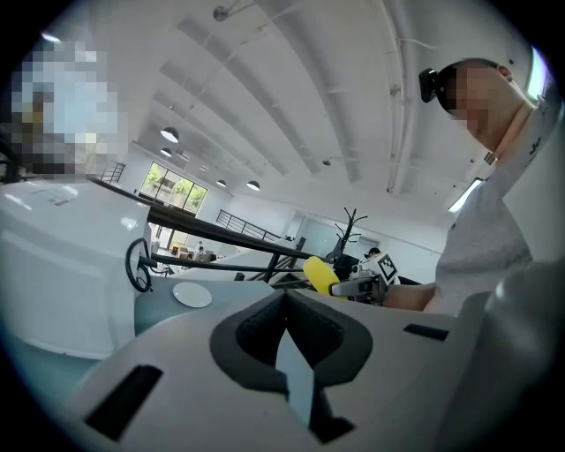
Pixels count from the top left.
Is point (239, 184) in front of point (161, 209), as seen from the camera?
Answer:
no
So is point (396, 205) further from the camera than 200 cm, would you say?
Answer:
yes
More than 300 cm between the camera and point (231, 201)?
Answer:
yes
